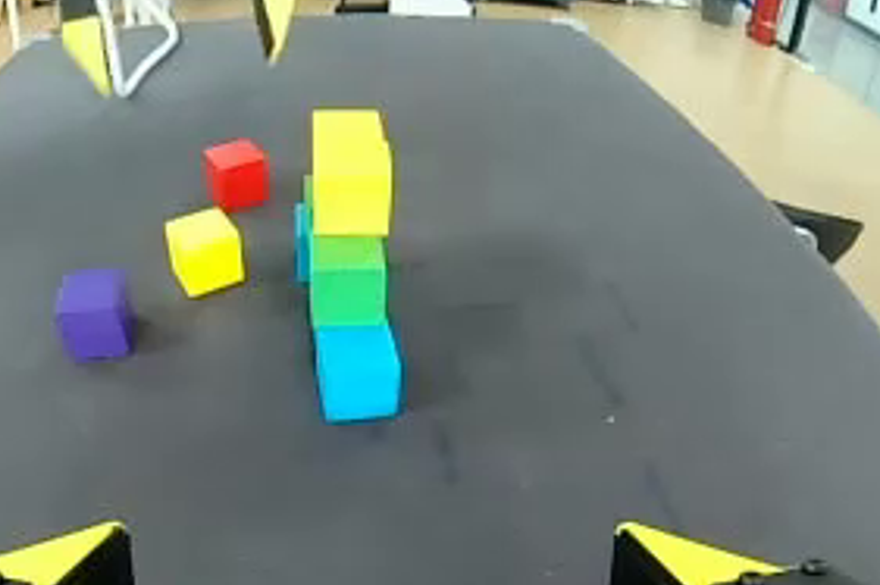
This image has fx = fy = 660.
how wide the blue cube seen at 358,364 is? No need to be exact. Roughly 32 mm
